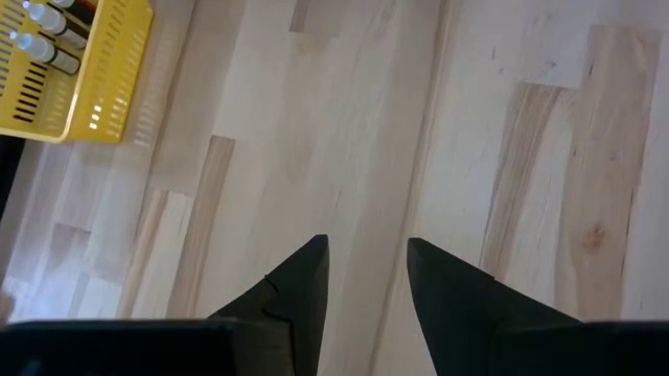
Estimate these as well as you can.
Input: how far left right up down to get on the yellow bin at (61, 108)
Output: Left 26.0 cm, up 2.3 cm
Input: What lateral and vertical jog brings the TCP onto the line toward the small white-capped bottle at (38, 47)?
Output: Left 25.4 cm, up 7.2 cm
Input: Distance the end effector must still advance to come level with the small white-capped bottle at (38, 47)?
Output: 19.9 cm
Input: What is the forward (approach-axis) distance from the jaw tips to the yellow bin at (61, 108)?
Output: 21.2 cm
